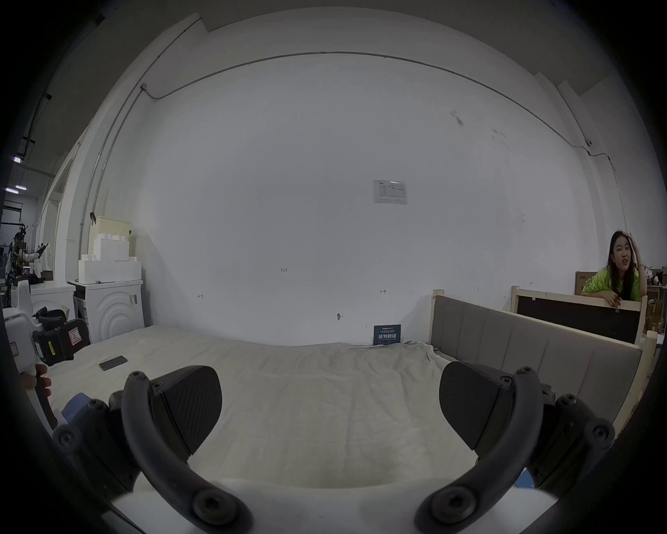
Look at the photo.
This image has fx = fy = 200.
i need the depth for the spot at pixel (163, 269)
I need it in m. 1.21 m
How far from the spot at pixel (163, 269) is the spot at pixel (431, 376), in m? 1.92 m
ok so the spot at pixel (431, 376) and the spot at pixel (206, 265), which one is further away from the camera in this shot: The spot at pixel (206, 265)
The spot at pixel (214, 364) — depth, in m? 0.76 m
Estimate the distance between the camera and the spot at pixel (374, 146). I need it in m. 1.21 m
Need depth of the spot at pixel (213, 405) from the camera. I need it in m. 0.07 m
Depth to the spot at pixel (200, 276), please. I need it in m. 1.21 m
